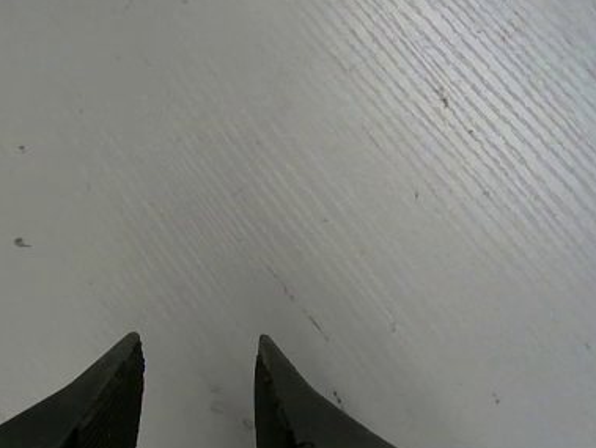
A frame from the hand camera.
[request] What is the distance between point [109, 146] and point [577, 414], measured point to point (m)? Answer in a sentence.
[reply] The Euclidean distance from point [109, 146] to point [577, 414] measures 0.213m.
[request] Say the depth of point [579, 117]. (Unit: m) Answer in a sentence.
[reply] The photo places point [579, 117] at a depth of 0.234m.
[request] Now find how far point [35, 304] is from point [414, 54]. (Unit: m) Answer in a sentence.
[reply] Point [414, 54] and point [35, 304] sit about 0.191m from each other.
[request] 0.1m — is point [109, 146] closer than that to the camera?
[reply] no
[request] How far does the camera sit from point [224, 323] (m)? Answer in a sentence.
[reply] Point [224, 323] appears at a camera distance of 0.254m.
